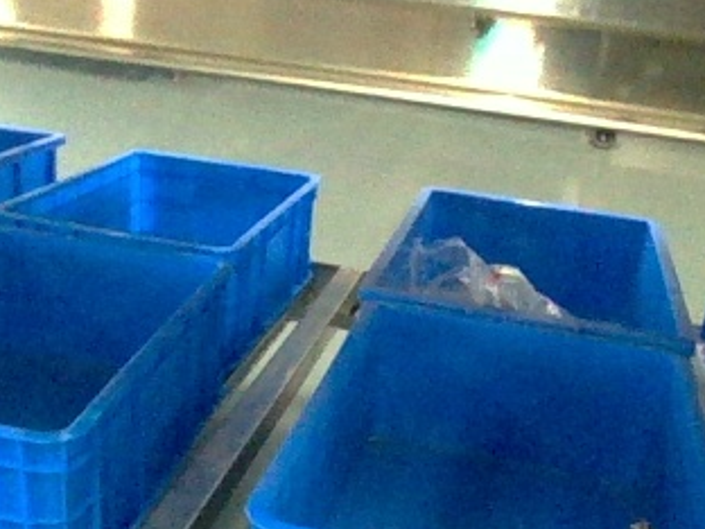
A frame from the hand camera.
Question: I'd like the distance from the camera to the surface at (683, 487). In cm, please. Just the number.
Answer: 75

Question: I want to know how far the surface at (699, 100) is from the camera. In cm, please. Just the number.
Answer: 32

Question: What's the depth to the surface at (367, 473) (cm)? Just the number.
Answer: 89

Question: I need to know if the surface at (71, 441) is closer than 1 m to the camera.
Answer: yes

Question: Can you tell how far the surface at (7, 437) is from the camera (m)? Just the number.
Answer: 0.64

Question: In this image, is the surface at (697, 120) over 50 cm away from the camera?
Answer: no

